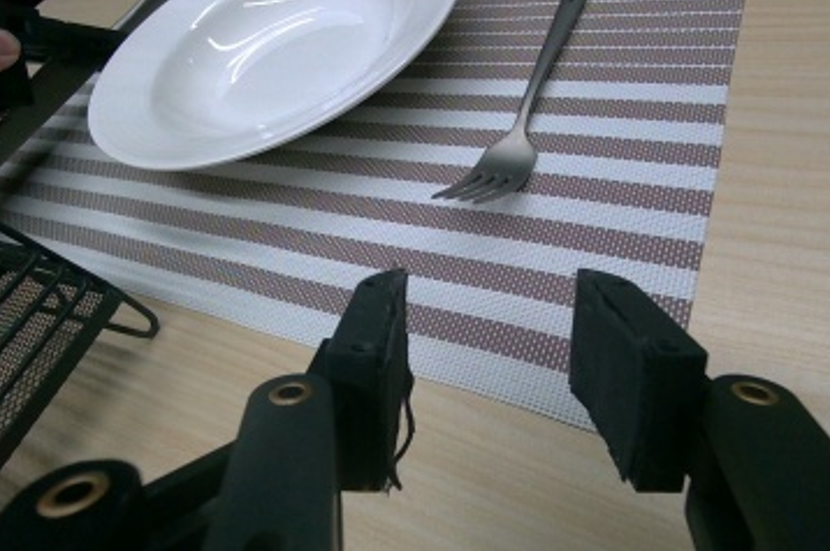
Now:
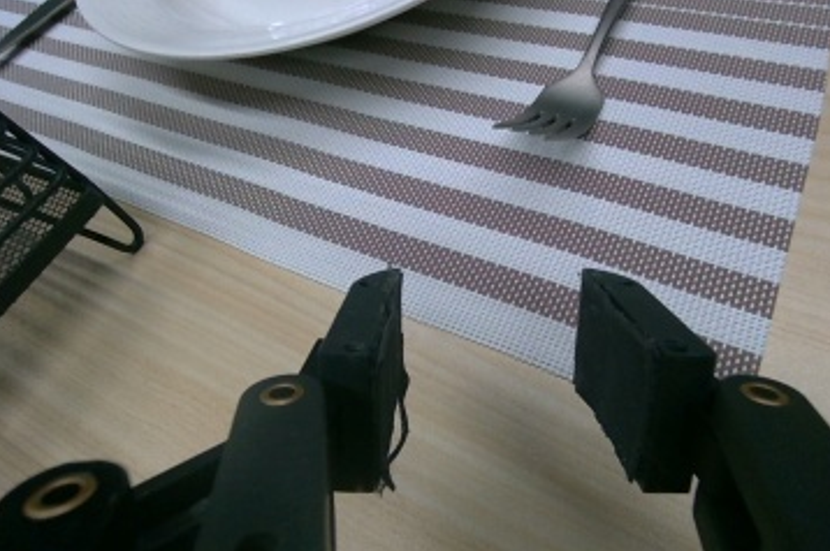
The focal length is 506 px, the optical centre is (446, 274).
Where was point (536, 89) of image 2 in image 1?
[479, 151]
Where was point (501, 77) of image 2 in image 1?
[449, 145]
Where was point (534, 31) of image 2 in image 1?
[475, 99]
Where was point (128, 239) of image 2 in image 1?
[146, 327]
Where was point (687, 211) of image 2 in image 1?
[611, 245]
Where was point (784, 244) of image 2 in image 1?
[695, 264]
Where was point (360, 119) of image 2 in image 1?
[332, 197]
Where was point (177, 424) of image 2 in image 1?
hidden
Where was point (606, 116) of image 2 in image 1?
[539, 169]
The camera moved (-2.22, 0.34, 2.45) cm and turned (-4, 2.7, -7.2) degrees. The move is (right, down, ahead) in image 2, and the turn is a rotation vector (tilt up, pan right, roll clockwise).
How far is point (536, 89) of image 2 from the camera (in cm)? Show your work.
Same point in image 1: (479, 151)
Lens distortion: small
Without the rotation = (479, 151) rotated by (4, -2.7, 7.2) degrees = (473, 117)
Disparity in x = 473 − 536 = -63 px
Pixels from centre = 473 − 446 = 27 px
Depth = (focal length × move right − pixels from centre × move ahead) ÷ disparity = (506 × (-2.22) − 27 × 2.45) ÷ (-63) = (-1123.32 − 66.15) ÷ (-63) = -1189.47 ÷ (-63) = 18.9 cm
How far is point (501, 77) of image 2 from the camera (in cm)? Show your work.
Same point in image 1: (449, 145)
Lens distortion: small
Without the rotation = (449, 145) rotated by (4, -2.7, 7.2) degrees = (444, 107)
Disparity in x = 444 − 501 = -57 px
Pixels from centre = 444 − 446 = -2 px
Depth = (focal length × move right − pixels from centre × move ahead) ÷ disparity = (506 × (-2.22) − (-2) × 2.45) ÷ (-57) = (-1123.32 − (-4.9)) ÷ (-57) = -1118.42 ÷ (-57) = 19.6 cm
